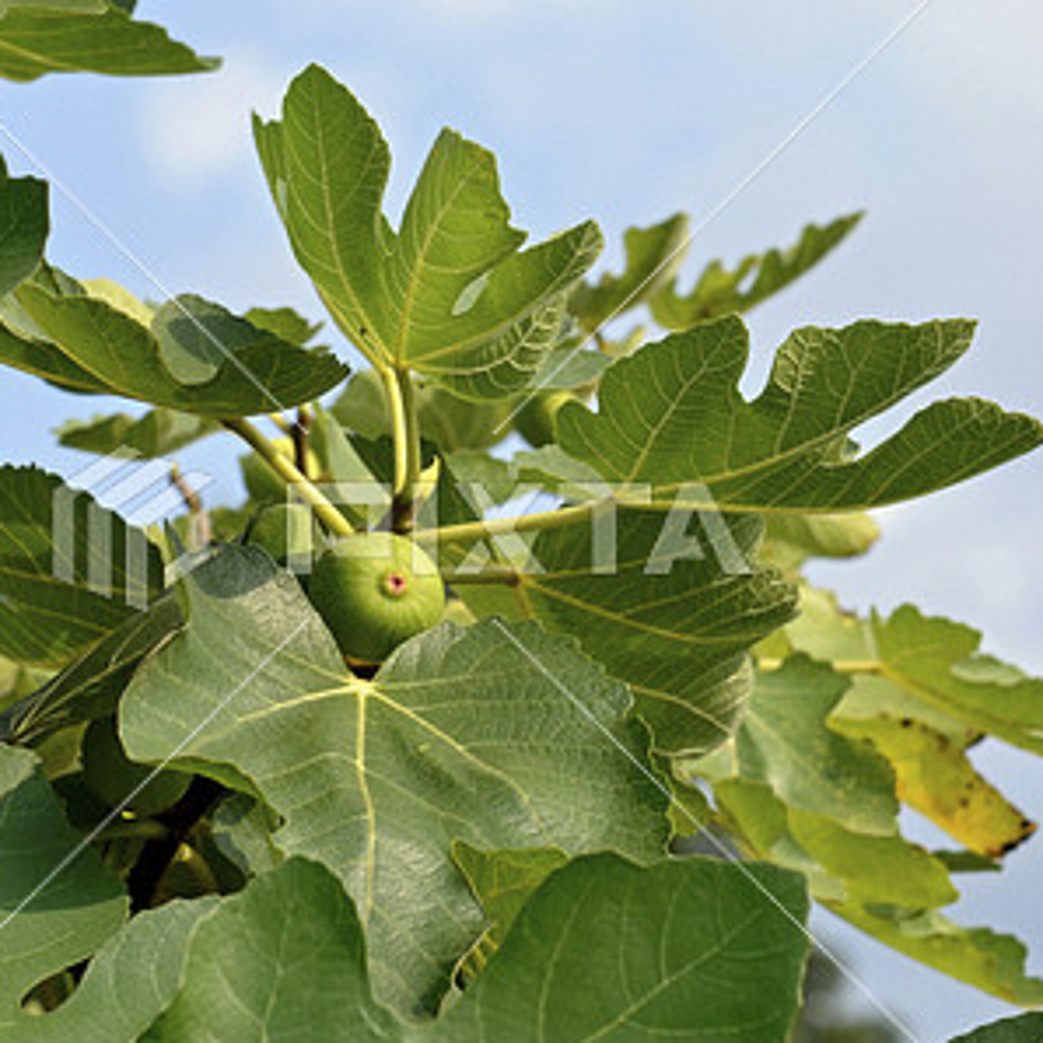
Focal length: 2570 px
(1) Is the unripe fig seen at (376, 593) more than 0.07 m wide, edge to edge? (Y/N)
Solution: N.
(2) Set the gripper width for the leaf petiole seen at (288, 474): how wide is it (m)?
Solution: Roughly 0.005 m.
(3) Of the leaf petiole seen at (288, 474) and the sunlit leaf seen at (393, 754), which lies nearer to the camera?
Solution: The sunlit leaf.
